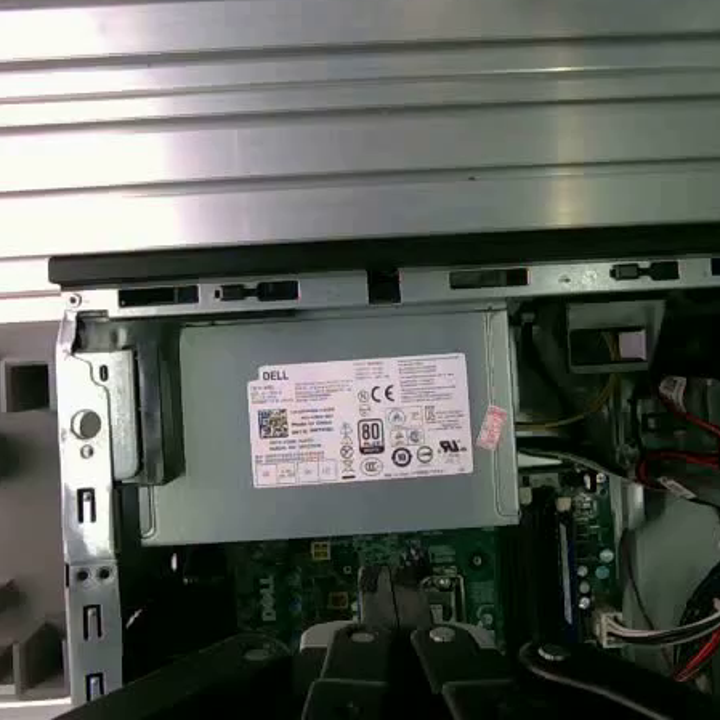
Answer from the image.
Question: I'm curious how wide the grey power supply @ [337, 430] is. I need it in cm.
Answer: Around 7.8 centimetres

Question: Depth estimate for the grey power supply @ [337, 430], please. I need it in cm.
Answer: Around 22.3 centimetres

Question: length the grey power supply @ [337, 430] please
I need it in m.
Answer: Around 0.110 metres

